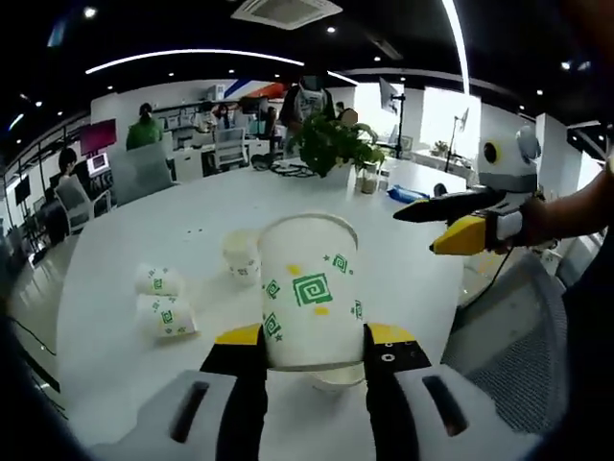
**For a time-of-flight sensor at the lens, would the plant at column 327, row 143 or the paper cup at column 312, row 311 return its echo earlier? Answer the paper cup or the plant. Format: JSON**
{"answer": "the paper cup"}

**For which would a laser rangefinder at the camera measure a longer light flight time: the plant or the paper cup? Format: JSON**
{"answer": "the plant"}

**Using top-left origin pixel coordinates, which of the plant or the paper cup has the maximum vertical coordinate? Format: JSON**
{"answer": "the paper cup"}

